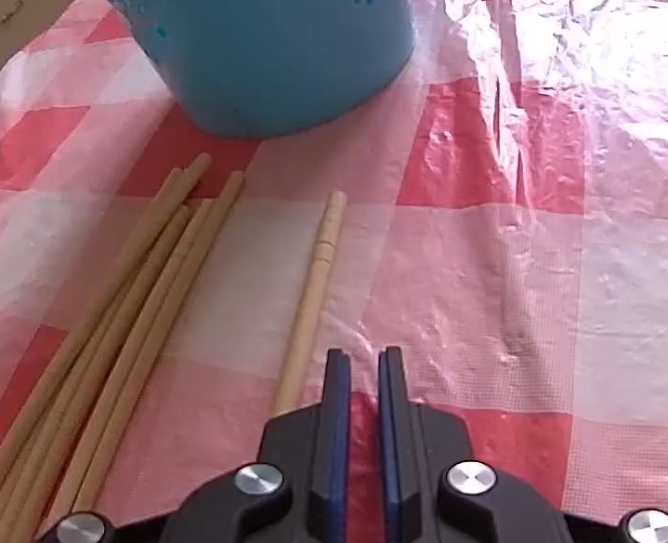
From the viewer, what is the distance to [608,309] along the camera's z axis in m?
0.12

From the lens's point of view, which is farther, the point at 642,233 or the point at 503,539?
the point at 642,233

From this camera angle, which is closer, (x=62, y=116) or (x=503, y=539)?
(x=503, y=539)

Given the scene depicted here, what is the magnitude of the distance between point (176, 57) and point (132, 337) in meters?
0.09

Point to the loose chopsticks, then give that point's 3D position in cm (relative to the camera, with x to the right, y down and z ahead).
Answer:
(108,351), at (-6.7, 2.4, 15.9)

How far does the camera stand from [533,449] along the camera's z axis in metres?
0.11

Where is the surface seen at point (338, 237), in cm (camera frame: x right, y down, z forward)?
(0.1, -1.0, 16.2)

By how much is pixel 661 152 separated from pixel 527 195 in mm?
45

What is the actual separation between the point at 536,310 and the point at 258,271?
3.07 inches

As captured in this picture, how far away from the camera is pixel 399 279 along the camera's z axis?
0.15m

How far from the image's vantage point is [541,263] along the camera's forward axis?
0.14 metres

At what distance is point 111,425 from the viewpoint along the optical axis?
0.14m

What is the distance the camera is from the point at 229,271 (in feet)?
0.55

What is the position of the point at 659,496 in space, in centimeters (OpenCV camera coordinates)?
(6.5, 4.7, 9.6)

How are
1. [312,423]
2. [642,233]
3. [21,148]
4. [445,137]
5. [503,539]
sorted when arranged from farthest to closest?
[21,148]
[445,137]
[642,233]
[312,423]
[503,539]

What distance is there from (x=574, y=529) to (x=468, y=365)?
5.7cm

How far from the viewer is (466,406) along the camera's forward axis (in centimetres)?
12.3

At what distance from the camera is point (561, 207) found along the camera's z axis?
0.14 metres
